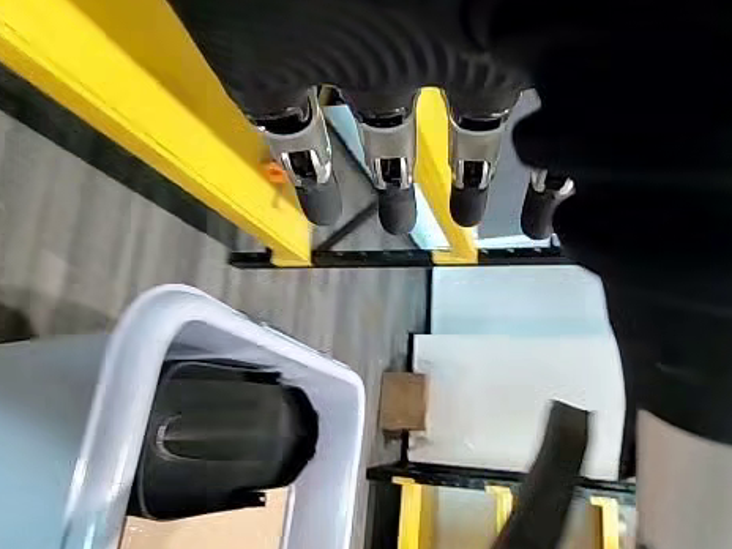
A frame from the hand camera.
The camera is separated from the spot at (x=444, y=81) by 9 cm.
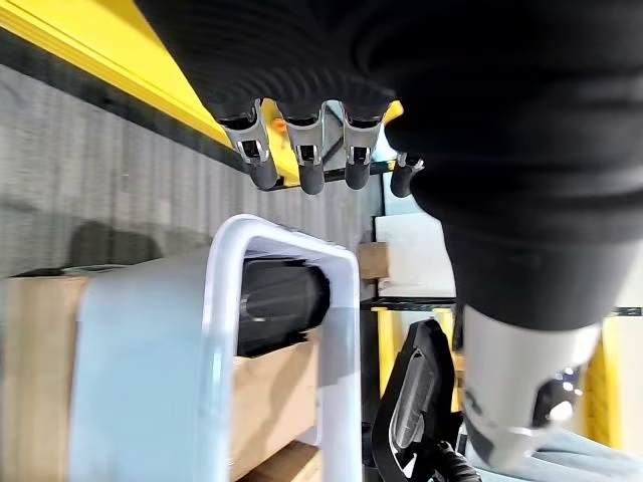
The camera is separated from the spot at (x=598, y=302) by 6 cm.
